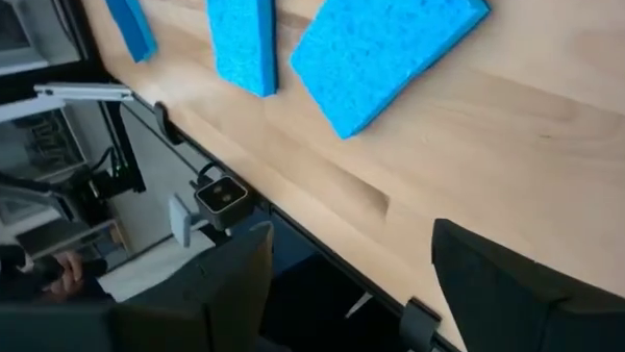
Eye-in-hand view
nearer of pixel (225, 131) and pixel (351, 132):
pixel (351, 132)
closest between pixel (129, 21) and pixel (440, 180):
pixel (440, 180)
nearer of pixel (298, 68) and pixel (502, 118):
pixel (502, 118)
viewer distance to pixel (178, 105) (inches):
16.5
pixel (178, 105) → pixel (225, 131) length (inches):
4.1
